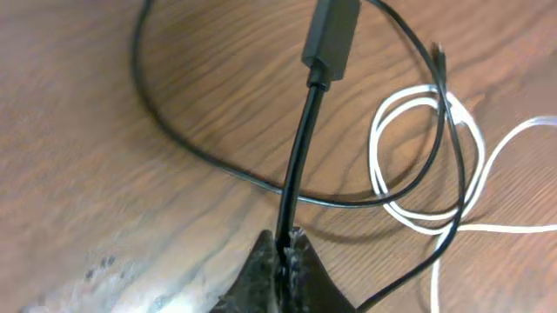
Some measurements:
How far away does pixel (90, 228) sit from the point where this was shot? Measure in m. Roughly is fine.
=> It's roughly 0.16 meters from the lens.
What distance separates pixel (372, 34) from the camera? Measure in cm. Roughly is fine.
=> 23 centimeters or so.
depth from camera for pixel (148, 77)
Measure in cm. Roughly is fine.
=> Depth: 18 centimeters.
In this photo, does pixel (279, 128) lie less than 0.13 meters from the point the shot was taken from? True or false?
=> false
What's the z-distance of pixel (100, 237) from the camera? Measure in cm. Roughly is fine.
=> Estimated at 17 centimeters.
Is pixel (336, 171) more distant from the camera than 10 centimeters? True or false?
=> true
